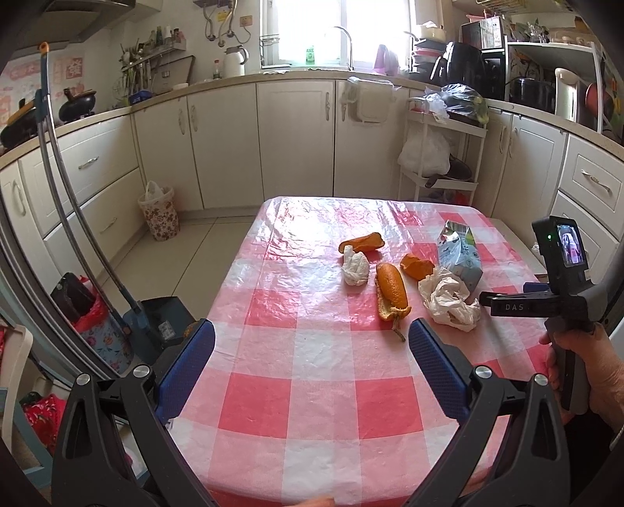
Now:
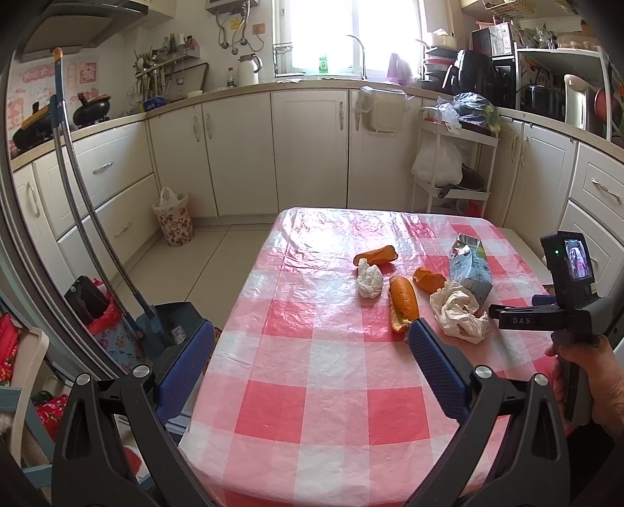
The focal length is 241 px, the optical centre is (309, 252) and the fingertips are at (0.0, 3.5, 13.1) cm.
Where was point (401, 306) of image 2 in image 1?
[389, 294]
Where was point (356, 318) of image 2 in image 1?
[342, 307]
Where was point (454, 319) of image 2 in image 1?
[445, 306]
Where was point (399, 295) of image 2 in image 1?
[386, 282]
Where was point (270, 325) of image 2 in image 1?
[253, 315]
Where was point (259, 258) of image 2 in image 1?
[242, 248]
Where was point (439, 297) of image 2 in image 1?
[428, 284]
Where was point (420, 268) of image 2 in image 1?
[407, 255]
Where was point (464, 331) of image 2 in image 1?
[455, 318]
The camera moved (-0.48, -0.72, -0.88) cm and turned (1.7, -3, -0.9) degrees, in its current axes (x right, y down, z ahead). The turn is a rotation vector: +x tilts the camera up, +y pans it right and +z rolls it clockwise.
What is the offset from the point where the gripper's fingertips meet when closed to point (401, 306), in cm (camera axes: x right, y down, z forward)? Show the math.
Same point in image 1: (389, 294)
Lens distortion: small
Corrected for the turn = (389, 294) rotated by (-1.7, 3, 0.9) degrees = (403, 304)
Shift in x = 403 - 401 = 2 px, too small to triangulate
Depth ≈ 25.1 cm
Right of the camera ≈ 10.3 cm
Down from the camera ≈ 6.0 cm
From the fingertips = (right, down, depth) - fingertips = (10.3, 6.0, 25.1) - (0.0, 3.5, 13.1) = (10.3, 2.5, 12.0) cm
Between the fingers? no
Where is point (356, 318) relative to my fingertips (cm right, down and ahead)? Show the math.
Same point in image 1: (342, 307)
Lens distortion: small
Corrected for the turn = (342, 307) rotated by (-1.7, 3, 0.9) degrees = (354, 316)
Shift in x = 354 - 356 = -2 px, too small to triangulate
Depth ≈ 26.4 cm
Right of the camera ≈ 5.4 cm
Down from the camera ≈ 7.5 cm
From the fingertips = (right, down, depth) - fingertips = (5.4, 7.5, 26.4) - (0.0, 3.5, 13.1) = (5.4, 4.0, 13.3) cm
Between the fingers? no
